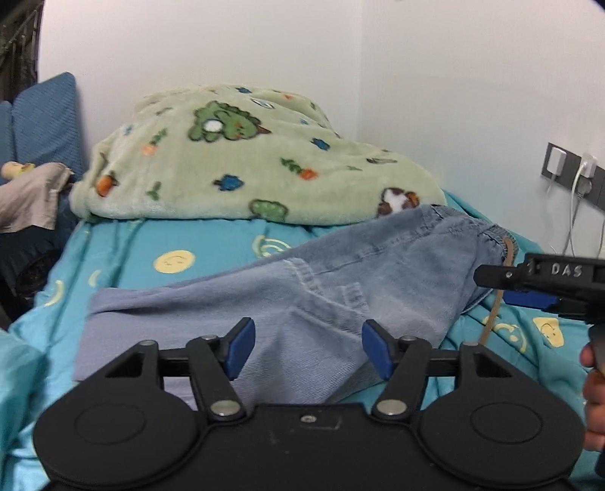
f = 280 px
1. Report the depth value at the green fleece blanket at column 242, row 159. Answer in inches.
21.7 in
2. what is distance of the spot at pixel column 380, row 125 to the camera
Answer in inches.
40.8 in
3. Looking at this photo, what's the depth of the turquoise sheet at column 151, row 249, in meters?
0.432 m
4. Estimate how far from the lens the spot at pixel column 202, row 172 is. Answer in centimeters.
52.4 cm
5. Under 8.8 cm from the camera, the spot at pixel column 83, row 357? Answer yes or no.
no
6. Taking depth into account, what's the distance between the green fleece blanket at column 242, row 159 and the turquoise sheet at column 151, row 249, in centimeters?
26.2 cm
